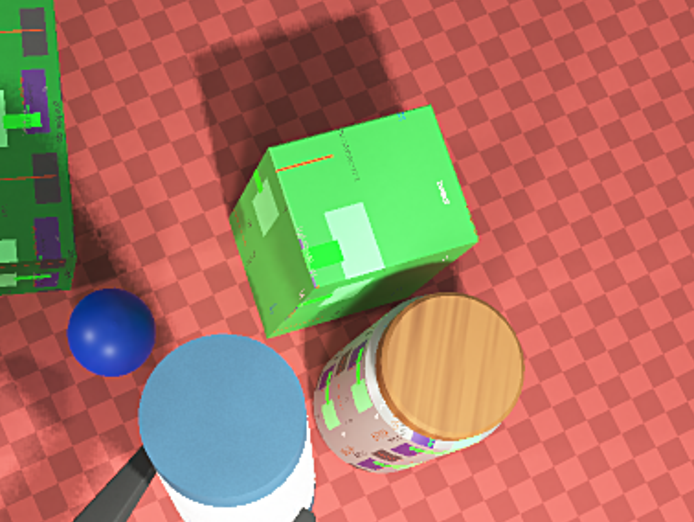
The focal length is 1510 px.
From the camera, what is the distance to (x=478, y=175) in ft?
2.64

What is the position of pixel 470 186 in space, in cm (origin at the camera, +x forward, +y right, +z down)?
(80.3, 6.5, -3.9)

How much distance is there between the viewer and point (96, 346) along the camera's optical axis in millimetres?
702

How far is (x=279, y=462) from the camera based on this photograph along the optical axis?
17.89 inches

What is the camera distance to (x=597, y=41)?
838 mm

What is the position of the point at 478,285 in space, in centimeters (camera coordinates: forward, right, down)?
(79.1, 6.8, 1.3)

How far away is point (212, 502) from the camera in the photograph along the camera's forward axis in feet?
1.50

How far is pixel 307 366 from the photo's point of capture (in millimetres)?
762

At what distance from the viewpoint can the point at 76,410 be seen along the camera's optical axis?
0.73 m

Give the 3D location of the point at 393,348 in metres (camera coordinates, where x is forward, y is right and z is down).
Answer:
(0.629, 0.019, 0.036)

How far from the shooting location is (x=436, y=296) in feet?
2.10

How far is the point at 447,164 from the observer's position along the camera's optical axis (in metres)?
0.67
